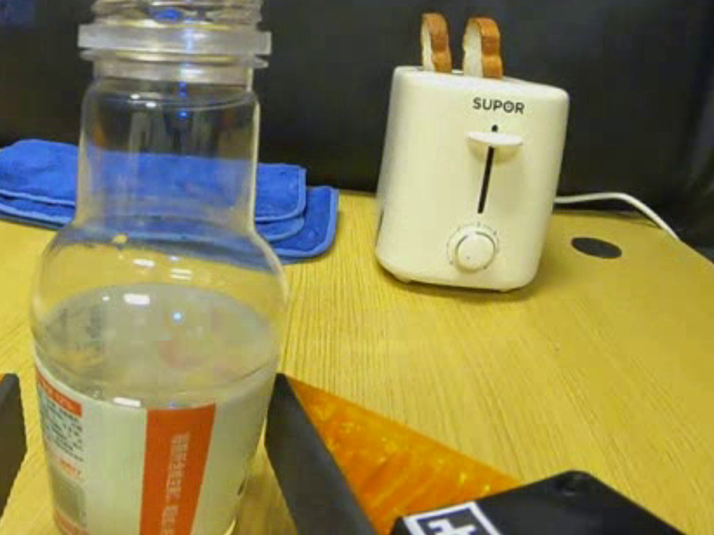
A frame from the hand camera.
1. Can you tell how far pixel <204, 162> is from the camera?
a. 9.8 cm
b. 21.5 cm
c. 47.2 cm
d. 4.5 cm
a
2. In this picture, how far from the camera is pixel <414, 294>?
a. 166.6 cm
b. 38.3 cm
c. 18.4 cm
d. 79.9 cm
b
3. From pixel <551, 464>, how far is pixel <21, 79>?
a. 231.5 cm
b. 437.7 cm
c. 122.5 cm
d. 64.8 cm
d
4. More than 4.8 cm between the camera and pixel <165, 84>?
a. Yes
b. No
a
